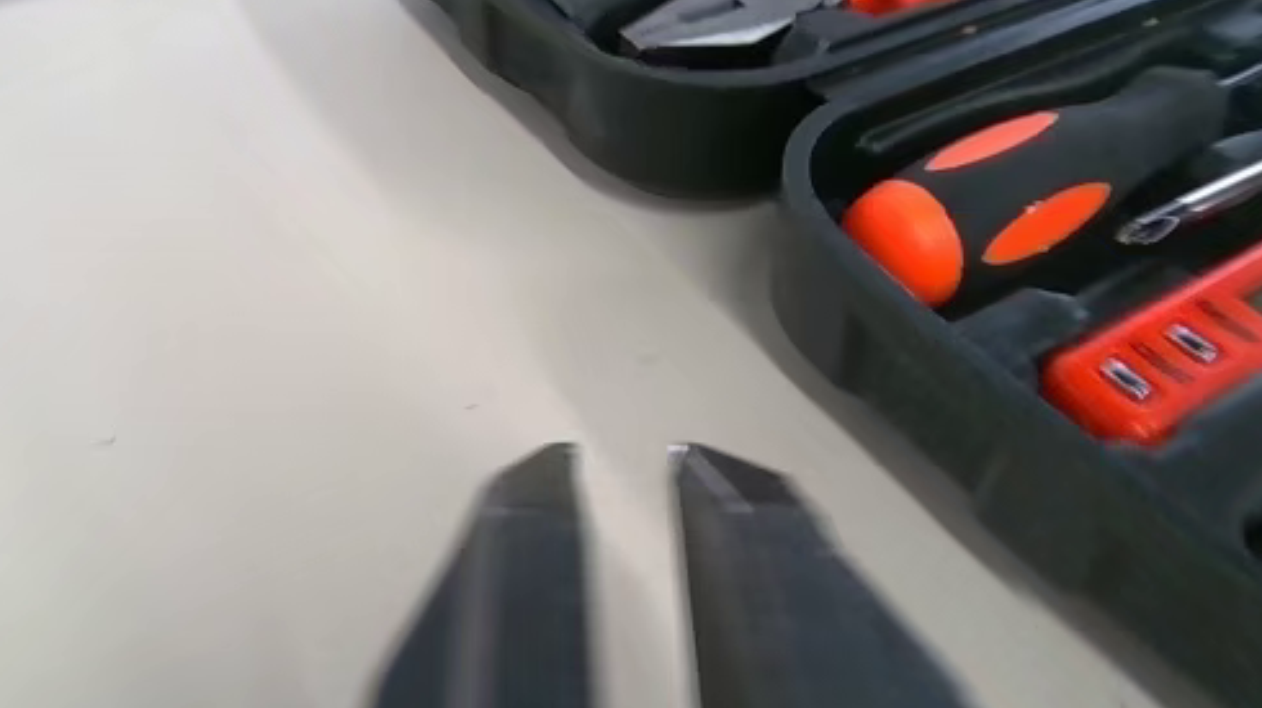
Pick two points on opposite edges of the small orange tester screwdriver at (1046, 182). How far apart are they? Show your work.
Actual span ≈ 2.2 cm
Opposite edges: (1011, 119), (1075, 234)
Apparent span = √((1075 − 1011)² + (234 − 119)²) = 132 px
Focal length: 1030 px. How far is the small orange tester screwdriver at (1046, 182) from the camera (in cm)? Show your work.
Depth = focal length × actual span ÷ apparent span = 1030 × 2.2 ÷ 132 = 17.2 cm
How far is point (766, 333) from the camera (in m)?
0.17
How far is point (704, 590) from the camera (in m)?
0.08
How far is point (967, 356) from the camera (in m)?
0.14
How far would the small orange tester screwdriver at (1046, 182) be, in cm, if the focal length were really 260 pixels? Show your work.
Depth = focal length × actual span ÷ apparent span = 260 × 2.2 ÷ 132 = 4.3 cm
